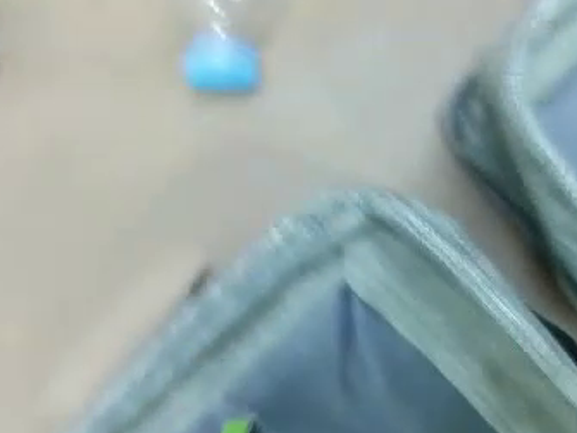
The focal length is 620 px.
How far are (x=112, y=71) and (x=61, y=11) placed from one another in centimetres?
5.3

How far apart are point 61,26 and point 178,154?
0.344 ft

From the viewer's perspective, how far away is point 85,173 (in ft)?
1.041

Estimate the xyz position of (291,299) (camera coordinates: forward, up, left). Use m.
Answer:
(0.284, -0.038, -0.001)

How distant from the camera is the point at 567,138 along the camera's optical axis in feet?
0.865

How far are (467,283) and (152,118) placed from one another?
0.602ft

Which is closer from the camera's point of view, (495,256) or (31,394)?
(495,256)

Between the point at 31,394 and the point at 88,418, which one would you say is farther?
the point at 31,394

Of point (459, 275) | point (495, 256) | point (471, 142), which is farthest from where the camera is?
point (495, 256)

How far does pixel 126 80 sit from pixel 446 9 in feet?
0.543

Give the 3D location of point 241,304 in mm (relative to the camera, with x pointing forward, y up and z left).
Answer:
(226, -32, 17)

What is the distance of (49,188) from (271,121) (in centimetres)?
12.7

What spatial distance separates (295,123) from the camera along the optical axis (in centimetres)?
29.7

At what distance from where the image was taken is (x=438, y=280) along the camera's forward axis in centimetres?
26.4

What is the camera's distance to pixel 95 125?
1.039 feet

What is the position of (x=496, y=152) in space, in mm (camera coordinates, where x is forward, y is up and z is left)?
(234, 26, -81)

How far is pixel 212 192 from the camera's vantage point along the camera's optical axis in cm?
30.4

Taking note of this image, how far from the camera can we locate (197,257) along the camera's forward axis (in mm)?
306

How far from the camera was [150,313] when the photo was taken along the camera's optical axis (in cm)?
31.0

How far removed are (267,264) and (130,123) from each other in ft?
0.446

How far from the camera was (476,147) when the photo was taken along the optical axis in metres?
0.251

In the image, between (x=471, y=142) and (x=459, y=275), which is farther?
(x=471, y=142)

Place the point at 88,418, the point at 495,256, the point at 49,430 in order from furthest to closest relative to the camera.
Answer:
the point at 49,430 > the point at 495,256 > the point at 88,418
